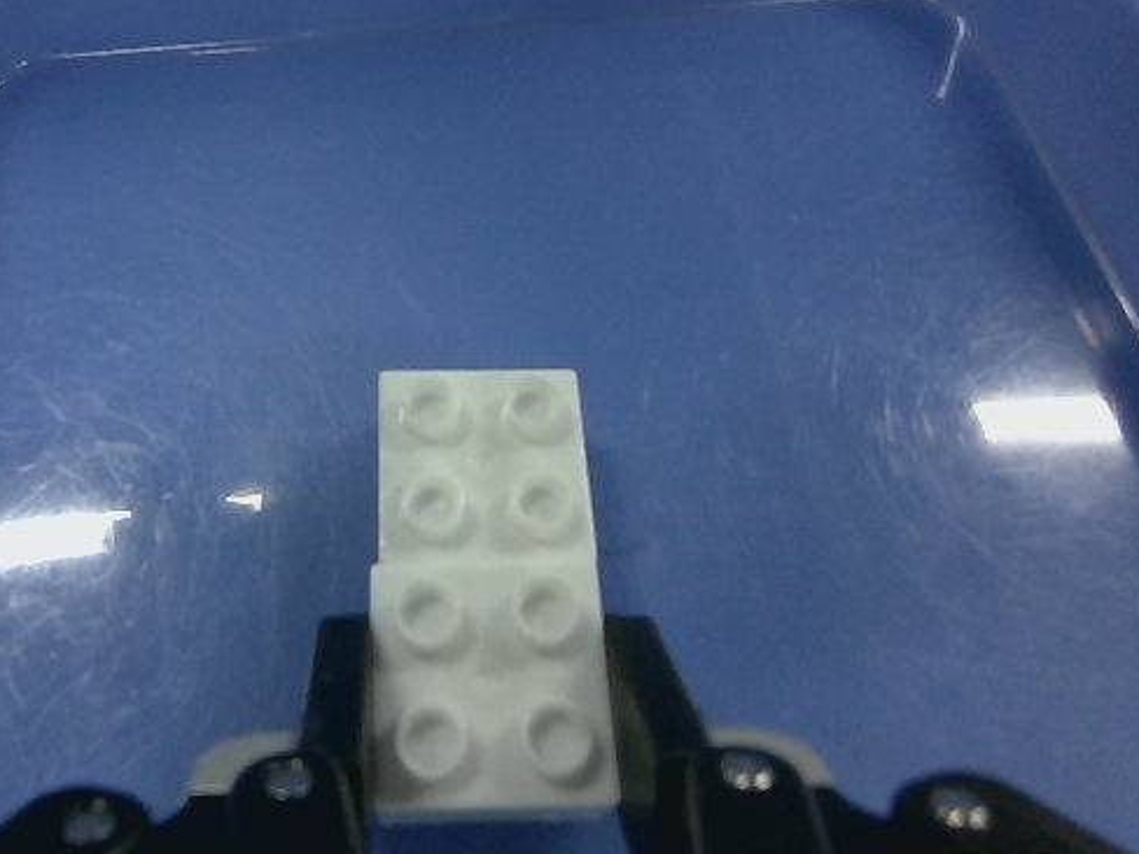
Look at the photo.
1. I need the width of the assembled white studded block at [479, 481].
3.2cm
2. From the image, estimate how long the assembled white studded block at [479, 481] really is.
6.4cm
3. Guess how far the assembled white studded block at [479, 481] is from the lens.
16.5cm
